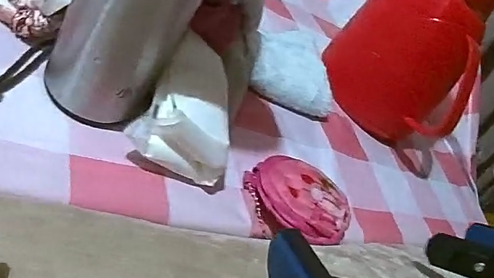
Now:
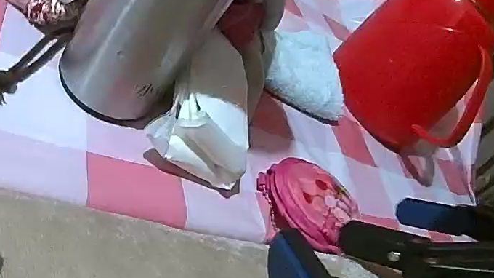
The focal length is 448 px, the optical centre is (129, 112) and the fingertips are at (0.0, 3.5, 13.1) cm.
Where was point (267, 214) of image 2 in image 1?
[253, 209]
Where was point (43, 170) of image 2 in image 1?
[29, 173]
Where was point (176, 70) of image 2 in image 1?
[155, 73]
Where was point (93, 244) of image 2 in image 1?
[87, 243]
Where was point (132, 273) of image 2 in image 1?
[128, 273]
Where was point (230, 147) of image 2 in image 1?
[208, 143]
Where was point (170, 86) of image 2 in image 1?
[150, 89]
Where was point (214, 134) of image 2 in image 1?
[191, 131]
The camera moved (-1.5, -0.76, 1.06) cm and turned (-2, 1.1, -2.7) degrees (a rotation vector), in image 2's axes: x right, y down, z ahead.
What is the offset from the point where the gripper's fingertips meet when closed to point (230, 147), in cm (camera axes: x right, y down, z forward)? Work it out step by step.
Same point in image 1: (208, 143)
Lens distortion: small
Without the rotation = (208, 143) rotated by (2, -1.1, 2.7) degrees = (198, 131)
Disparity in x = 198 - 230 = -32 px
Pixels from centre = 198 - 129 = 69 px
Depth = (focal length · move right - pixels from centre · move ahead) / disparity = (448 · (-1.5) - 69 · 1.06) / (-32) = (-672 - 73.14) / (-32) = -745.14 / (-32) = 23.3 cm
Right of the camera = (x - centre x) · depth / focal length = (230 - 129) · 23.3 / 448 = 5.3 cm
Down from the camera = (y - centre y) · depth / focal length = (147 - 112) · 23.3 / 448 = 1.8 cm
Offset = (right, down, depth) - fingertips = (5.3, 1.8, 23.3) - (0.0, 3.5, 13.1) = (5.3, -1.7, 10.2) cm
Would closing now pinch that exact spot? no
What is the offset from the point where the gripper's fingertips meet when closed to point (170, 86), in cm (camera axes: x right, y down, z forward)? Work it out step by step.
Same point in image 1: (150, 89)
Lens distortion: small
Without the rotation = (150, 89) rotated by (2, -1.1, 2.7) degrees = (143, 74)
Disparity in x = 143 - 170 = -27 px
Pixels from centre = 143 - 129 = 14 px
Depth = (focal length · move right - pixels from centre · move ahead) / disparity = (448 · (-1.5) - 14 · 1.06) / (-27) = (-672 - 14.84) / (-27) = -686.84 / (-27) = 25.4 cm
Right of the camera = (x - centre x) · depth / focal length = (170 - 129) · 25.4 / 448 = 2.3 cm
Down from the camera = (y - centre y) · depth / focal length = (86 - 112) · 25.4 / 448 = -1.5 cm
Offset = (right, down, depth) - fingertips = (2.3, -1.5, 25.4) - (0.0, 3.5, 13.1) = (2.3, -5.0, 12.3) cm
Would closing now pinch that exact spot? no
